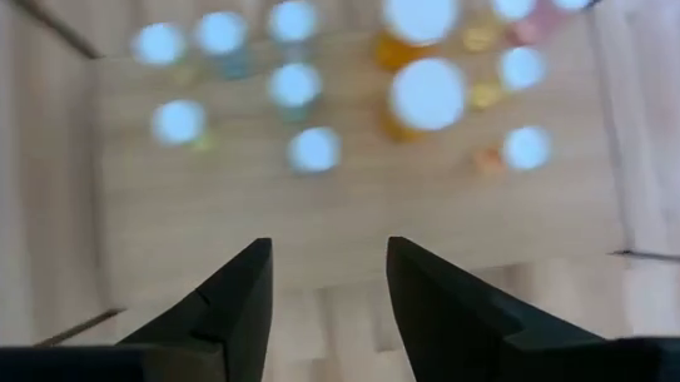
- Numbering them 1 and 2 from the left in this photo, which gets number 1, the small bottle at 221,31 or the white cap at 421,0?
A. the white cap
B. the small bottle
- B
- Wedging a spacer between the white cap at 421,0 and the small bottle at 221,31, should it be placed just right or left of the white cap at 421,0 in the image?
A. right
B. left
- B
